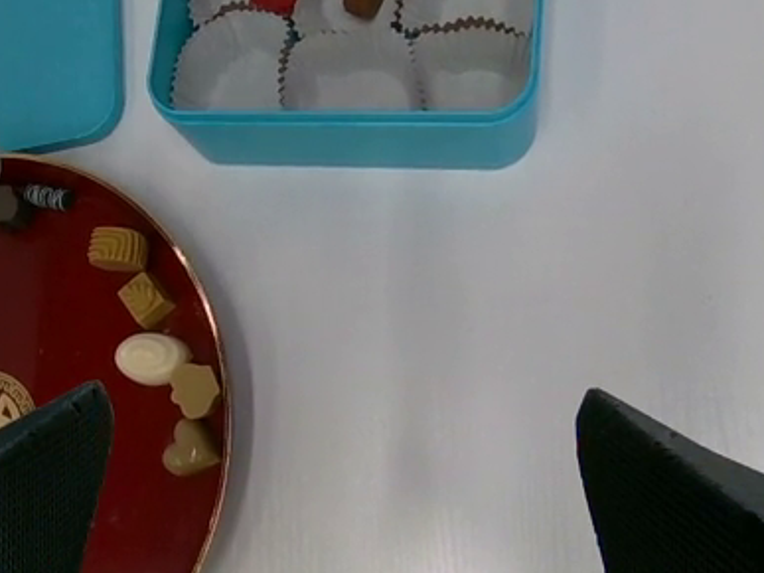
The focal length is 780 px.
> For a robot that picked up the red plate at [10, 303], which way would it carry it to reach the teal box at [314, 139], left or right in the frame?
Right
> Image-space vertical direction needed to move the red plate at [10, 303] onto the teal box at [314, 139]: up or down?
Up
